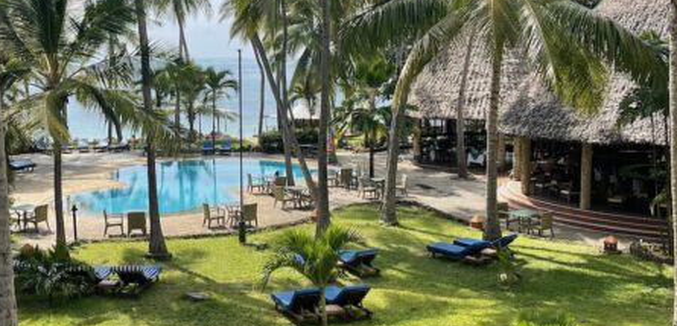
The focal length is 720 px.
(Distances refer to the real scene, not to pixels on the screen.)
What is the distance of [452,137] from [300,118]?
373 inches

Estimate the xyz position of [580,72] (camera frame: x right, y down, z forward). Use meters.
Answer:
(4.52, -1.71, 13.79)

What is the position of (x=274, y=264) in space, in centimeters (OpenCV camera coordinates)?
(-88, 138, 983)

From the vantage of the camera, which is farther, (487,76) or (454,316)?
(487,76)

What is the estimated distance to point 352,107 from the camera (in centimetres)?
2519

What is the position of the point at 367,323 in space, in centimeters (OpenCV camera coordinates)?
(42, 240, 1095)

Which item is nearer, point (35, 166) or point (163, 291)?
point (163, 291)

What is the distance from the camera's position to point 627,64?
41.5 ft

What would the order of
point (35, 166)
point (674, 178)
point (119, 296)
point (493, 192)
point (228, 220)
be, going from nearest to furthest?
point (674, 178)
point (119, 296)
point (493, 192)
point (228, 220)
point (35, 166)

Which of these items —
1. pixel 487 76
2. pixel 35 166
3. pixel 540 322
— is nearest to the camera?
pixel 540 322

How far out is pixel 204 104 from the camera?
40.0 meters

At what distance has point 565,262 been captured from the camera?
14888 millimetres

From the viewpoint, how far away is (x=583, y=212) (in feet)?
62.4

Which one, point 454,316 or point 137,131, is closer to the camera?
point 454,316

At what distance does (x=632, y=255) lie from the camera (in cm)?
1539

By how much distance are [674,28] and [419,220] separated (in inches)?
438

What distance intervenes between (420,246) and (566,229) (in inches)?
163

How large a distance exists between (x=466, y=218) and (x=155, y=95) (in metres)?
22.6

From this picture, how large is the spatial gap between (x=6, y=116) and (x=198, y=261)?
197 inches

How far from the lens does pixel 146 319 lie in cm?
1113

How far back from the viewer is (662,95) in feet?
42.2

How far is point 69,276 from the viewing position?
39.2 feet

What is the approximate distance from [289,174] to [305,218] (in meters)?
4.18
